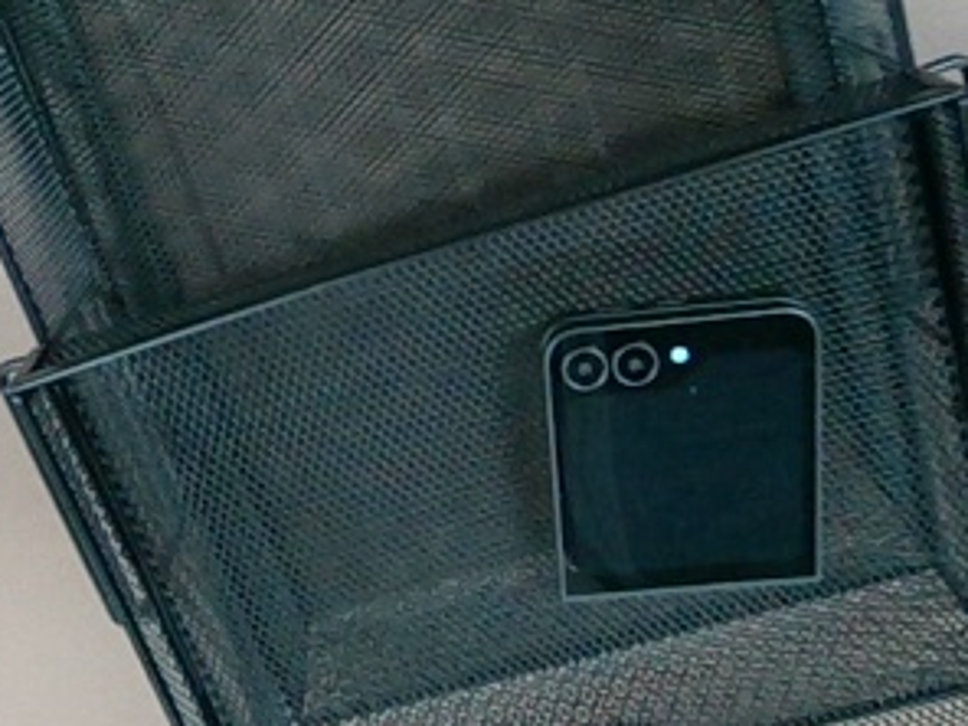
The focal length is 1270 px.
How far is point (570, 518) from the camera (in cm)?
35.0
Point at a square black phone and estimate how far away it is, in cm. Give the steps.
Pixel: (685, 413)
Endpoints: (554, 458), (818, 437)
Size in the image = √((818 - 554)² + (458 - 437)²) = 265 px
True size ≈ 7.0 cm
Depth = focal length × true size / size in the image = 1270 × 7.0 / 265 = 33.5 cm
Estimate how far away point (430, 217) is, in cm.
47.0
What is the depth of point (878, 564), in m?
0.454
